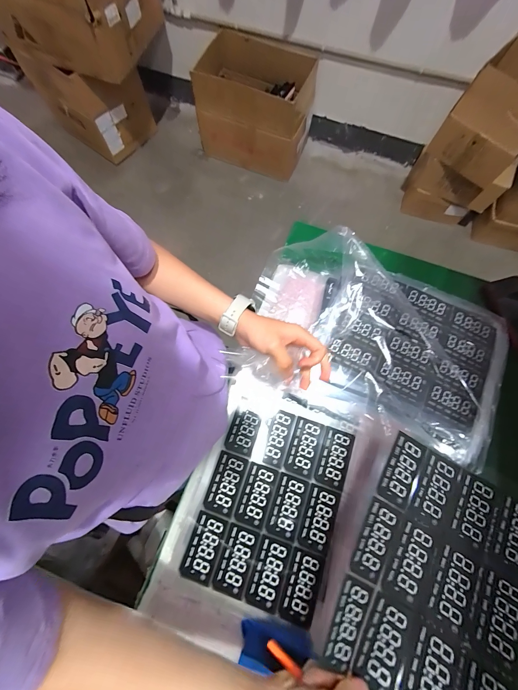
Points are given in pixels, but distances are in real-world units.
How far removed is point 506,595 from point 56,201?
2.019ft

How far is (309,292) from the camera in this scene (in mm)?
531

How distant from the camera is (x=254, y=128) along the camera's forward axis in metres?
1.310

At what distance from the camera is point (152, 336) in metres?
0.257

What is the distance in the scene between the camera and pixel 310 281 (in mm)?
540

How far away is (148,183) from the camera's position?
167.5 cm

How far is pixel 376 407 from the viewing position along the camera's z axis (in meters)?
0.463

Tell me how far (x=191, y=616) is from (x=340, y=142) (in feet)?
6.585

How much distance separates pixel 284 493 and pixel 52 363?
15.43 inches

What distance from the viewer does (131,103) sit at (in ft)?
4.978

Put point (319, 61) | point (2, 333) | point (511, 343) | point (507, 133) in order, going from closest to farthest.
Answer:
point (2, 333), point (511, 343), point (507, 133), point (319, 61)

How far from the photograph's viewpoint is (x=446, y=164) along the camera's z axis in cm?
119.2

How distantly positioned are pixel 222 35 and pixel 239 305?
66.92 inches

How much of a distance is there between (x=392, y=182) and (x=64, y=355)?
180.8 centimetres

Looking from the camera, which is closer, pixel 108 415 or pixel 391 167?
pixel 108 415

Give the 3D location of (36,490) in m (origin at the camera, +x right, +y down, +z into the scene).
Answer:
(-0.146, 0.095, 0.180)

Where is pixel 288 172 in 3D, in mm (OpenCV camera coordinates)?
(165, -953, 1516)

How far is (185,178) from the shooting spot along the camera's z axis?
1.656 meters

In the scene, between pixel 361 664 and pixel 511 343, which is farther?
pixel 511 343

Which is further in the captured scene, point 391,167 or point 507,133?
point 391,167

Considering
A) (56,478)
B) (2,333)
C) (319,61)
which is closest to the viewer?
(2,333)

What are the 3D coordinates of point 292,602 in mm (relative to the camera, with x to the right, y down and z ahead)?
(50, 381, 406)

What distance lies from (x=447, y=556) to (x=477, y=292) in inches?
18.20
